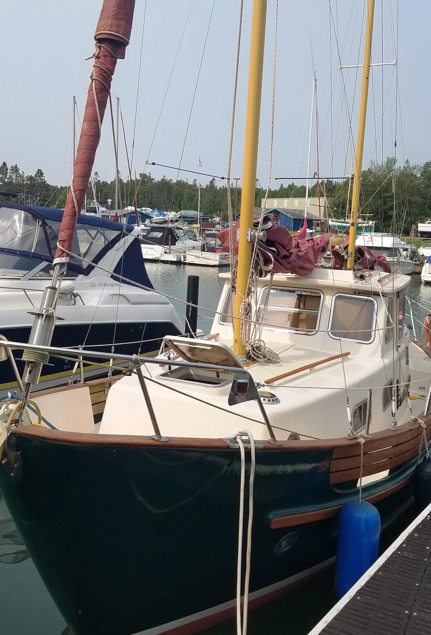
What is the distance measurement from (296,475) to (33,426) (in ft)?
6.84

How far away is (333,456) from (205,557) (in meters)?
1.36

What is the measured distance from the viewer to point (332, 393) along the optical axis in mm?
5066

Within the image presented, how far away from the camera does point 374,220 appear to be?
13189mm

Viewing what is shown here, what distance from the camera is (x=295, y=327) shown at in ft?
21.2

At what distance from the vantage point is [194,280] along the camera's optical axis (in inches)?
448

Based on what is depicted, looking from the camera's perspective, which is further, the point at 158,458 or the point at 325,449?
the point at 325,449

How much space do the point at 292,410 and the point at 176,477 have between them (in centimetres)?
130

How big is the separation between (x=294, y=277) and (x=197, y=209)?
69195mm

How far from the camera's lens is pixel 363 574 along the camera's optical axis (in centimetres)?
461

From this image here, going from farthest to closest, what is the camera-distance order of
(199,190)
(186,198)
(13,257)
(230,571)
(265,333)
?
(186,198) → (199,190) → (13,257) → (265,333) → (230,571)

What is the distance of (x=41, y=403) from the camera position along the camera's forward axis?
16.5ft

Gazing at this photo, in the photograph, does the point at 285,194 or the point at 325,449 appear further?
the point at 285,194

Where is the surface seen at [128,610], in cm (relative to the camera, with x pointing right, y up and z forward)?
(-62, -208, 394)

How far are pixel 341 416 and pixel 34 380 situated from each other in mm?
2947

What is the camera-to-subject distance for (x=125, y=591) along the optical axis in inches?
152

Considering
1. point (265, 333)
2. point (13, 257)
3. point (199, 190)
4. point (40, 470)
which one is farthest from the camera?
point (199, 190)

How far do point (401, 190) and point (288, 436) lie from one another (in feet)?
110

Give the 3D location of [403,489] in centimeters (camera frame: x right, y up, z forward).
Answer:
(217, -199, 649)

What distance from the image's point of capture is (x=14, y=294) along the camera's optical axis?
28.2ft

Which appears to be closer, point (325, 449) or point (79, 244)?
point (325, 449)

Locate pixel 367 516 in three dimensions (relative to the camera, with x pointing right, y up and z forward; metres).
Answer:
(1.29, -1.69, 4.75)

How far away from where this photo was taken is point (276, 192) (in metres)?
62.4
